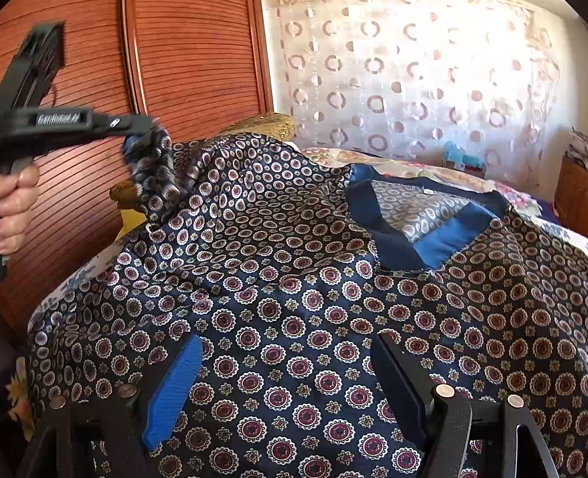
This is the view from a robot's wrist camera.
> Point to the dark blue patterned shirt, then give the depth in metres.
[332, 301], 0.176m
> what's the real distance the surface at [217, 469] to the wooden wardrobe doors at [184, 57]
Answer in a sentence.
The surface at [217, 469] and the wooden wardrobe doors at [184, 57] sit about 1.108m from each other.
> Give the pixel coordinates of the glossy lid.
There isn't a glossy lid in this view.
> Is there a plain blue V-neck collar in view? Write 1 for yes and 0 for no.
1
